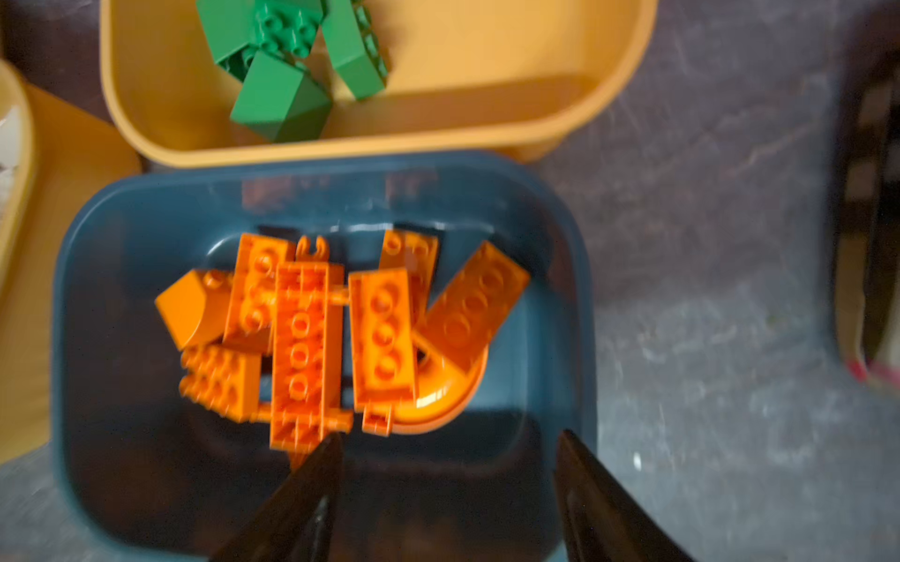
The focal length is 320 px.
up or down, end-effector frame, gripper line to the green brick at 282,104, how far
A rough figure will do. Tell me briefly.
Approximately 4 inches up.
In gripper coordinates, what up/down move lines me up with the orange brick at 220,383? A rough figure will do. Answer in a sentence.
The gripper should go 2 inches down.
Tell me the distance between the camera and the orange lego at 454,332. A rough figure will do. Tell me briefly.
Roughly 6 inches from the viewpoint.
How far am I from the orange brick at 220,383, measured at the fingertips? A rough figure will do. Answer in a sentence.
I estimate 6 inches.
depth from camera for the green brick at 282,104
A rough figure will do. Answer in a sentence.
It's 7 inches away.
